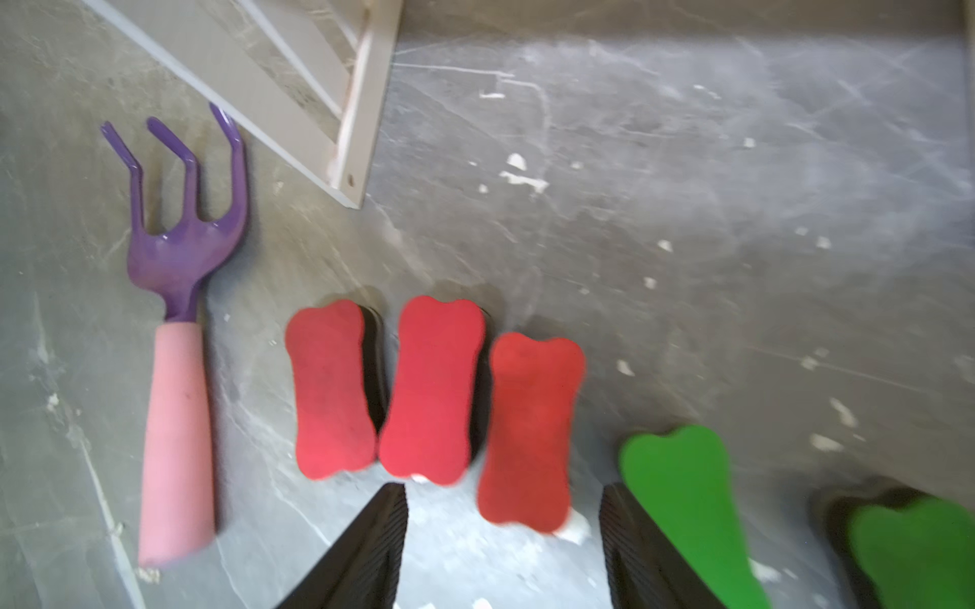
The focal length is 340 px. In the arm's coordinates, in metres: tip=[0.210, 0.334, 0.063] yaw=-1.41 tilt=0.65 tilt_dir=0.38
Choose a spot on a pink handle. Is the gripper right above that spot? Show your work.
Pink handle: pixel (177, 529)
Spot straight below the gripper: (515, 464)
Error right in the image ~ -0.149 m
Error up in the image ~ -0.032 m
Image right, in the arm's axes = (cos(yaw), sin(yaw)) = (cos(-1.41), sin(-1.41)) = (0.160, -0.987)
Image up, in the arm's axes = (-sin(yaw), cos(yaw)) = (0.987, 0.160)
Move = error right * image right + error up * image up = -0.149 * (0.160, -0.987) + (-0.032) * (0.987, 0.160) = (-0.055, 0.142) m
Target = tip + move = (0.210, 0.334) + (-0.055, 0.142) = (0.155, 0.476) m
Distance to move = sqrt((-0.055)**2 + 0.142**2) = 0.152 m
Lined up (within 0.02 m)? 0.152 >= 0.02, so no
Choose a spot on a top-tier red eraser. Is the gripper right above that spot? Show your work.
Top-tier red eraser: pixel (323, 333)
Spot straight below the gripper: (515, 464)
Error right in the image ~ -0.087 m
Error up in the image ~ 0.049 m
Image right, in the arm's axes = (cos(yaw), sin(yaw)) = (cos(-1.41), sin(-1.41)) = (0.160, -0.987)
Image up, in the arm's axes = (-sin(yaw), cos(yaw)) = (0.987, 0.160)
Move = error right * image right + error up * image up = -0.087 * (0.160, -0.987) + 0.049 * (0.987, 0.160) = (0.034, 0.094) m
Target = tip + move = (0.210, 0.334) + (0.034, 0.094) = (0.244, 0.428) m
Distance to move = sqrt(0.034**2 + 0.094**2) = 0.100 m
Lined up (within 0.02 m)? 0.100 >= 0.02, so no
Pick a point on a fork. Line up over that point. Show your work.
Fork: pixel (170, 259)
Spot straight below the gripper: (515, 464)
Error right in the image ~ -0.188 m
Error up in the image ~ 0.087 m
Image right, in the arm's axes = (cos(yaw), sin(yaw)) = (cos(-1.41), sin(-1.41)) = (0.160, -0.987)
Image up, in the arm's axes = (-sin(yaw), cos(yaw)) = (0.987, 0.160)
Move = error right * image right + error up * image up = -0.188 * (0.160, -0.987) + 0.087 * (0.987, 0.160) = (0.056, 0.199) m
Target = tip + move = (0.210, 0.334) + (0.056, 0.199) = (0.266, 0.533) m
Distance to move = sqrt(0.056**2 + 0.199**2) = 0.207 m
Lined up before moving (within 0.02 m)? 0.207 >= 0.02, so no
